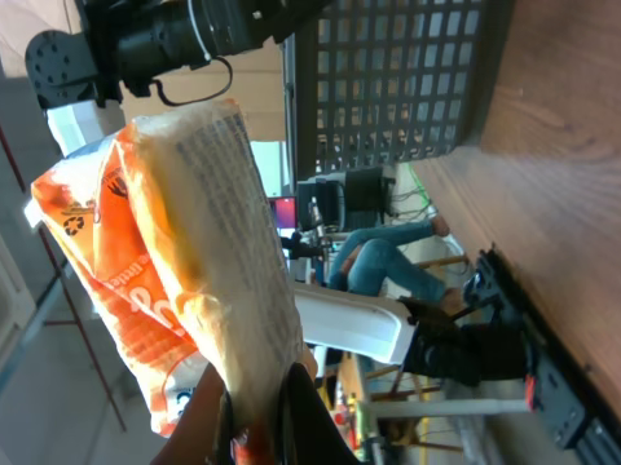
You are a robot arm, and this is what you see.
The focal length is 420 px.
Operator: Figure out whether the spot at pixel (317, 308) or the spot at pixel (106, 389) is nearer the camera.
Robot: The spot at pixel (317, 308)
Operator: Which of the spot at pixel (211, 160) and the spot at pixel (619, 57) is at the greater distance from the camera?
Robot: The spot at pixel (619, 57)
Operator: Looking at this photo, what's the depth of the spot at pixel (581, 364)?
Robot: 44.2 centimeters
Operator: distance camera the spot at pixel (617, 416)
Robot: 40.0 centimeters
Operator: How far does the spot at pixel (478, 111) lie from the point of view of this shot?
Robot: 60.3 centimeters
